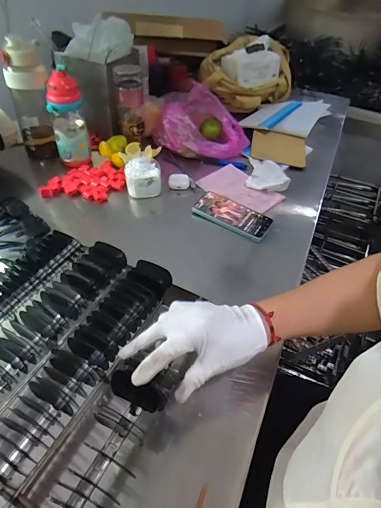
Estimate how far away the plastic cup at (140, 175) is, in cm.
76.2
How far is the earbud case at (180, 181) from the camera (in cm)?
78.7
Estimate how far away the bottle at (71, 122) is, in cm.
79.0
